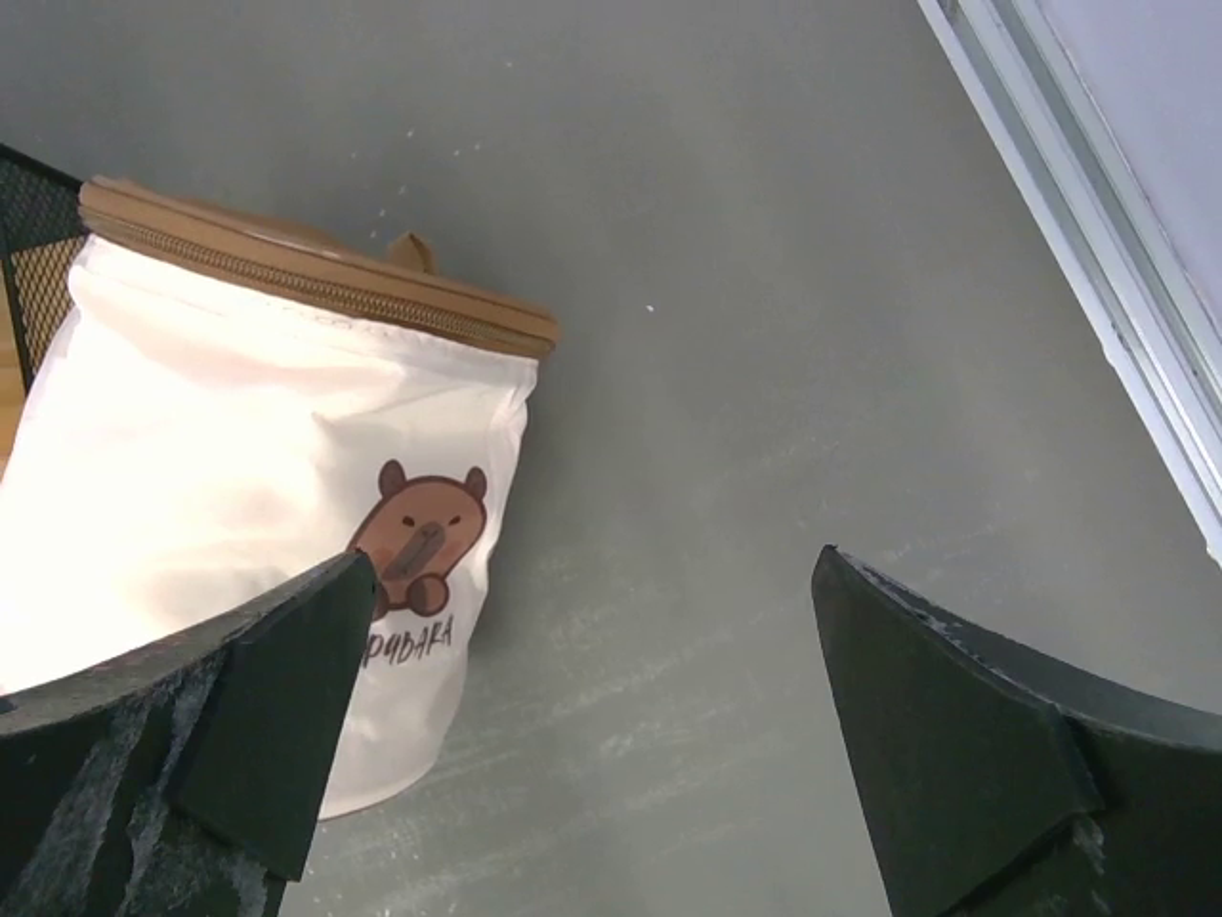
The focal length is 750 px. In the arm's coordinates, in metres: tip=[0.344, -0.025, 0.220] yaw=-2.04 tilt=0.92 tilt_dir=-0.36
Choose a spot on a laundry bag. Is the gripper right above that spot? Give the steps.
Laundry bag: pixel (249, 440)
Going straight down, the gripper lands at: (656, 524)
Gap right in the picture ≈ -0.103 m
Gap up in the picture ≈ 0.027 m
Picture right, in the arm's axes = (cos(yaw), sin(yaw)) = (cos(-2.04), sin(-2.04)) = (-0.452, -0.892)
Picture up, in the arm's axes = (-sin(yaw), cos(yaw)) = (0.892, -0.452)
Move = gap right × picture right + gap up × picture up = -0.103 × (-0.452, -0.892) + 0.027 × (0.892, -0.452) = (0.071, 0.080) m
New position = tip + move = (0.344, -0.025) + (0.071, 0.080) = (0.415, 0.055) m
Distance to move = √(0.071² + 0.080²) = 0.107 m
Lined up (within 0.02 m)? 0.107 ≥ 0.02, so no
